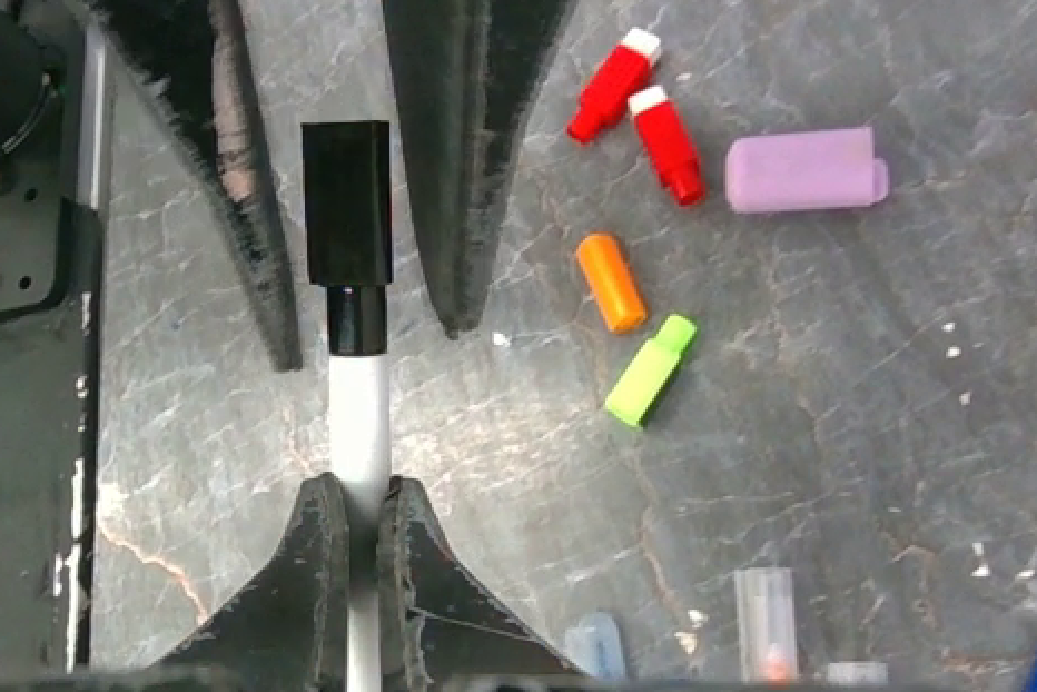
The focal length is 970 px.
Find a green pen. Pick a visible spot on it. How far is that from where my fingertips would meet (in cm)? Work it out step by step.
Where the fingertips would meet: pixel (370, 499), depth ≈ 15.0 cm
Green pen: pixel (650, 370), depth ≈ 28.7 cm
Ahead = object depth - fingertip depth = 28.7 - 15.0 = 13.7 cm
Right of the fingertips ≈ 8.2 cm
Down from the fingertips ≈ -2.3 cm
Total distance = √(ahead² + right² + down²) = √(13.7² + 8.2² + (-2.3)²) = 16.1 cm
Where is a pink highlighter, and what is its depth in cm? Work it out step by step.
Position in the image: (806, 170)
Edge pixels: (803, 132), (809, 209)
Size in the image = √((809 - 803)² + (209 - 132)²) = 77 px
True size ≈ 2.3 cm
Depth = focal length × true size / size in the image = 970 × 2.3 / 77 = 29.0 cm
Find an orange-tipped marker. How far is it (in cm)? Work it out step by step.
Position in the image: (597, 254)
Edge pixels: (592, 237), (631, 329)
Size in the image = √((631 - 592)² + (329 - 237)²) = 100 px
True size ≈ 3.2 cm
Depth = focal length × true size / size in the image = 970 × 3.2 / 100 = 31.0 cm
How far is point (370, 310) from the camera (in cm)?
13.8
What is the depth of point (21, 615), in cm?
36.3
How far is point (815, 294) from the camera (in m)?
0.286
